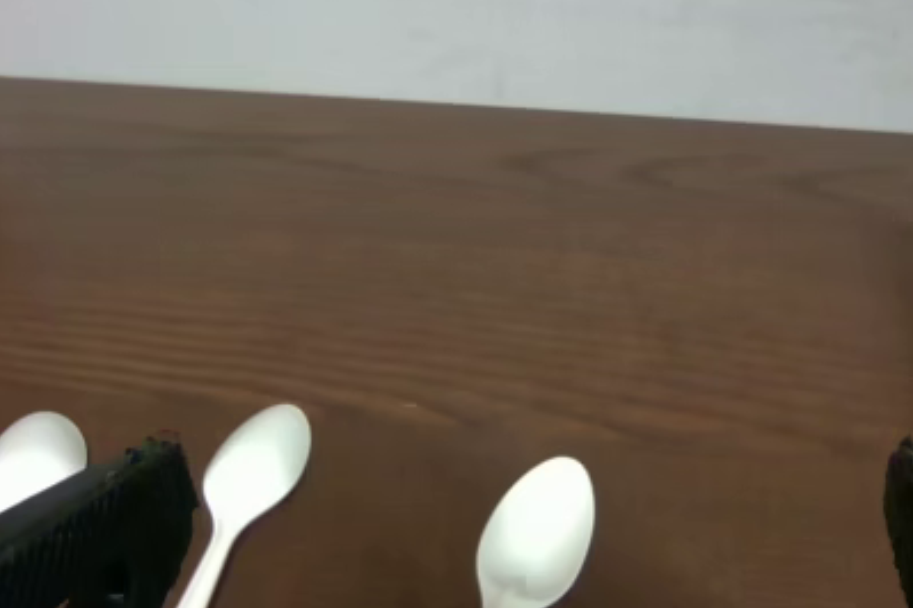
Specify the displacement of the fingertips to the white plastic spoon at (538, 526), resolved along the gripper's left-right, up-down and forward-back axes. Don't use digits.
three millimetres to the right, one hundred forty-six millimetres down, one hundred twenty-one millimetres forward

